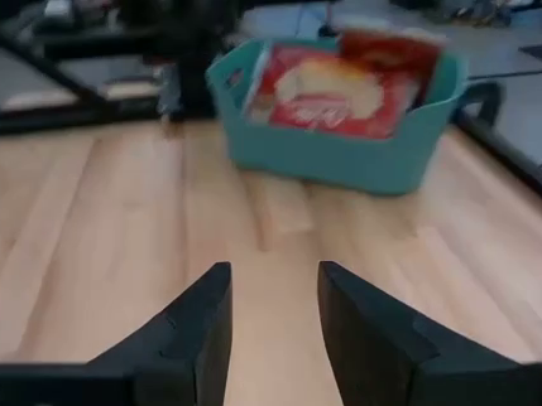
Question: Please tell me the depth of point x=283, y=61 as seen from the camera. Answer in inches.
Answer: around 18.5 inches

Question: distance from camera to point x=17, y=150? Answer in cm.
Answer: around 57.9 centimetres

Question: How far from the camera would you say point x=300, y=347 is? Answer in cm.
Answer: around 31.6 centimetres

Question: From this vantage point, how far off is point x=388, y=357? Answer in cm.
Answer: around 6.8 centimetres

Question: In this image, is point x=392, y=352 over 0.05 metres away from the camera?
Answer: yes

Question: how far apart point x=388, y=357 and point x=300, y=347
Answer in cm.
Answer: around 26.3 centimetres

